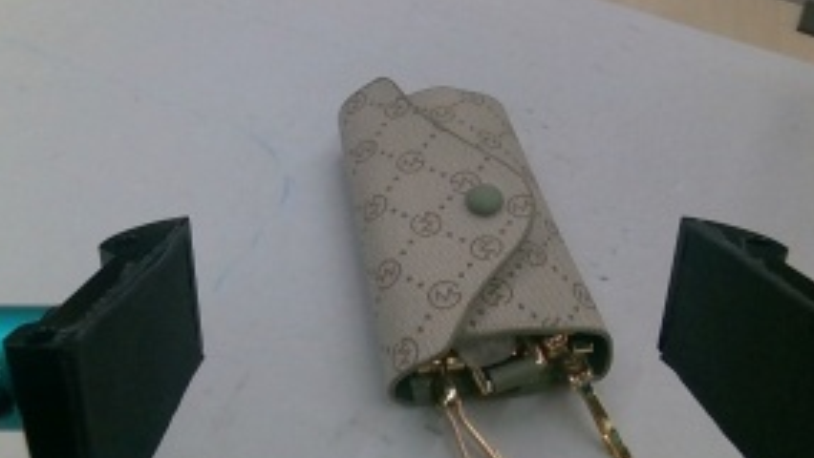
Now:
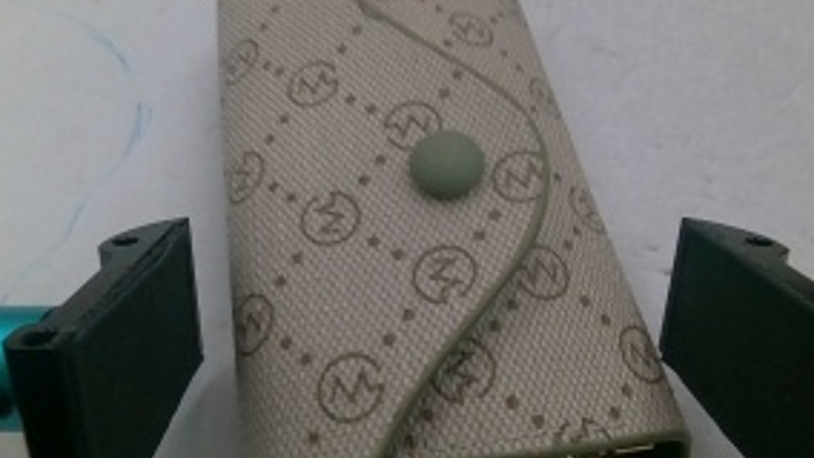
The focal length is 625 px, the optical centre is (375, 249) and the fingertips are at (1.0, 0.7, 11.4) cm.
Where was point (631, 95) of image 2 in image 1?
[580, 183]
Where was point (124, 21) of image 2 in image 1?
[270, 129]
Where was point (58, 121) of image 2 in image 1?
[239, 184]
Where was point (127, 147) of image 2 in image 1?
[281, 200]
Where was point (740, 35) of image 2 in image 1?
[645, 152]
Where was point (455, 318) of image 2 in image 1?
[492, 266]
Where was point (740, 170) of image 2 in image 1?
[645, 226]
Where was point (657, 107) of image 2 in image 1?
[595, 190]
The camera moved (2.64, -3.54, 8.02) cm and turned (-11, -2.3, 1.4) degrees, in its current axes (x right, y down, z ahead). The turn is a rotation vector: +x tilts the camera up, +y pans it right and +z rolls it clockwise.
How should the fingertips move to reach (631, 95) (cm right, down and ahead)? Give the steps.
Match in image 1: (580, 183)
Lens distortion: small
With the camera's turn undone = (580, 183) rotated by (11, 2.3, -1.4) degrees = (614, 50)
Parallax in y = 50 - 95 = -45 px
Pixels from centre = 50 - 249 = -199 px
Depth = (focal length · move down - pixels from centre · move ahead) / parallax = (625 · (-3.54) - (-199) · 8.02) / (-45) = (-2212.5 - (-1595.98)) / (-45) = -616.52 / (-45) = 13.7 cm
Right of the camera = (x - centre x) · depth / focal length = (631 - 375) · 13.7 / 625 = 5.6 cm
Down from the camera = (y - centre y) · depth / focal length = (95 - 249) · 13.7 / 625 = -3.4 cm
Offset = (right, down, depth) - fingertips = (5.6, -3.4, 13.7) - (1.0, 0.7, 11.4) = (4.6, -4.1, 2.3) cm
Between the fingers? no
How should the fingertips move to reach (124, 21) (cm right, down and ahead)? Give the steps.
Match in image 1: (270, 129)
Lens distortion: small
With the camera's turn undone = (270, 129) rotated by (11, 2.3, -1.4) degrees = (286, 2)
Parallax in x = 286 - 124 = 162 px
Pixels from centre = 286 - 375 = -89 px
Depth = (focal length · move right - pixels from centre · move ahead) / parallax = (625 · 2.64 - (-89) · 8.02) / 162 = (1650 - (-713.78)) / 162 = 2363.78 / 162 = 14.6 cm
Right of the camera = (x - centre x) · depth / focal length = (124 - 375) · 14.6 / 625 = -5.9 cm
Down from the camera = (y - centre y) · depth / focal length = (21 - 249) · 14.6 / 625 = -5.3 cm
Offset = (right, down, depth) - fingertips = (-5.9, -5.3, 14.6) - (1.0, 0.7, 11.4) = (-6.9, -6.0, 3.2) cm
Between the fingers? no
